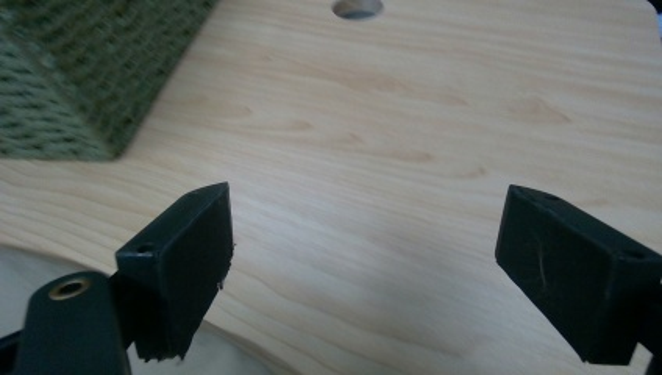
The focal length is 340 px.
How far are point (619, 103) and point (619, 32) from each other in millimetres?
94

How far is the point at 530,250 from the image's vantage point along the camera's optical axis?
0.083 metres

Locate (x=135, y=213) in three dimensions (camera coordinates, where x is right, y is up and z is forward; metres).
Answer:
(-0.119, -0.016, 0.205)

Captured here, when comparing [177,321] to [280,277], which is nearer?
[177,321]

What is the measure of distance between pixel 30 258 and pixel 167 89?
15.5cm

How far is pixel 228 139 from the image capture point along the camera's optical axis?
23.4 cm

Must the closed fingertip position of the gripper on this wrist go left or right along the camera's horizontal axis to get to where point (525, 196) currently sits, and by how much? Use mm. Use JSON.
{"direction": "right", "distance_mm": 40}

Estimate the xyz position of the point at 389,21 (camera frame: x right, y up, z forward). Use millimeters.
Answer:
(54, 151, 307)

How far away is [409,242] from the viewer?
18.1 cm

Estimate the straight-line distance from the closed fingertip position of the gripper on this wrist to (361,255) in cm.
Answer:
7.4

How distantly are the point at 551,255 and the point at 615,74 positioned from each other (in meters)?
0.256

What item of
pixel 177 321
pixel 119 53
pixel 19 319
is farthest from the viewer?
pixel 119 53

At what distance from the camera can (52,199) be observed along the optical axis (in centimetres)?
21.6

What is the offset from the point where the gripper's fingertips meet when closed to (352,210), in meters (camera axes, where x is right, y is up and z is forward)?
(0.004, -0.007, 0.083)

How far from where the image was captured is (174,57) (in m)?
0.286

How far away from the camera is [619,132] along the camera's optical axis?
217 millimetres

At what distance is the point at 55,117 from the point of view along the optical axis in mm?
203

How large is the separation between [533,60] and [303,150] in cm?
19.3

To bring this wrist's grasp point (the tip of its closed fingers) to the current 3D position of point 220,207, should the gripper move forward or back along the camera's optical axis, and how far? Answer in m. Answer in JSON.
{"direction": "back", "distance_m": 0.026}

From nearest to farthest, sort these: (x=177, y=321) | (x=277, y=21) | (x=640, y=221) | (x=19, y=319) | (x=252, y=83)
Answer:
(x=177, y=321), (x=19, y=319), (x=640, y=221), (x=252, y=83), (x=277, y=21)

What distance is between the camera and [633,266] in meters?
0.061

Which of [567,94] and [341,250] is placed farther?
[567,94]

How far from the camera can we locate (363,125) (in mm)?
231

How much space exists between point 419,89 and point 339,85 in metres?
0.059

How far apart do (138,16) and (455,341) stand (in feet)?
0.946

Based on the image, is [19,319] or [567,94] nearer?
[19,319]

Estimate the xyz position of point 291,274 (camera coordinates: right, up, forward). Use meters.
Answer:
(-0.020, -0.045, 0.176)
